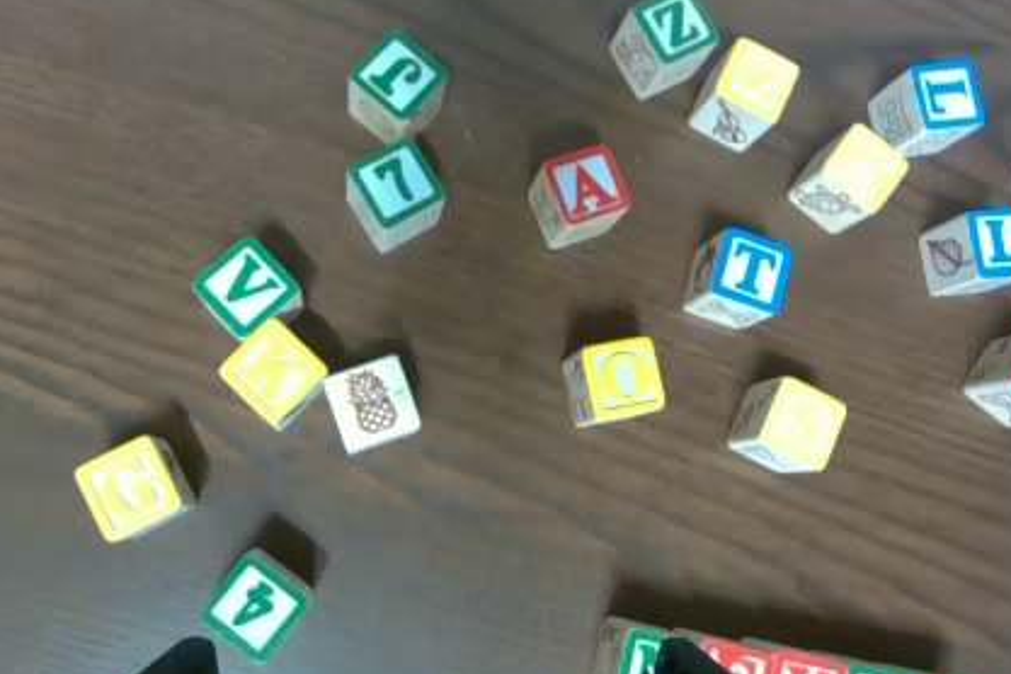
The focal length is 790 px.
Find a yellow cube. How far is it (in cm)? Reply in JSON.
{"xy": [272, 372], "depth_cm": 29.7}
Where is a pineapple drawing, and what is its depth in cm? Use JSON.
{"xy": [364, 389], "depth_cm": 29.9}
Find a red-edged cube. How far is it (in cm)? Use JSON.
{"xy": [580, 200], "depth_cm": 31.8}
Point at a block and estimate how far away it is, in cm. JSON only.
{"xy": [134, 481], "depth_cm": 28.7}
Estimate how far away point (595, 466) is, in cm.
33.6
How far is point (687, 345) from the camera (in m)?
0.347
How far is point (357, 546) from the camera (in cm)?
32.2
